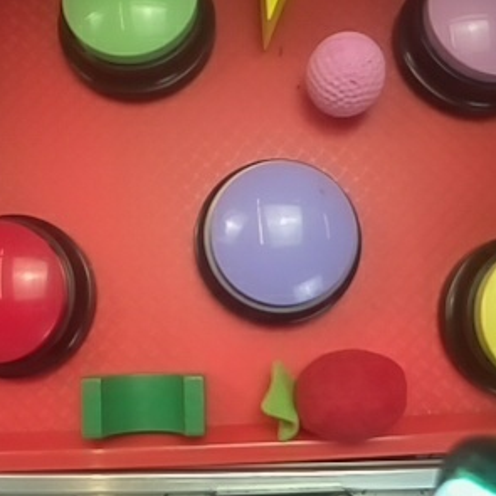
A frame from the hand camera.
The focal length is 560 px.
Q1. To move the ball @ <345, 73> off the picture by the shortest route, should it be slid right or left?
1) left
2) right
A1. 2

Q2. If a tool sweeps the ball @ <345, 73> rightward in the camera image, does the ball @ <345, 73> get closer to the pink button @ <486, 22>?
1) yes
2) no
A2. 1

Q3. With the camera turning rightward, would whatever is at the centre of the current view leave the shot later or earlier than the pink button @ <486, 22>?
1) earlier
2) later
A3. 1

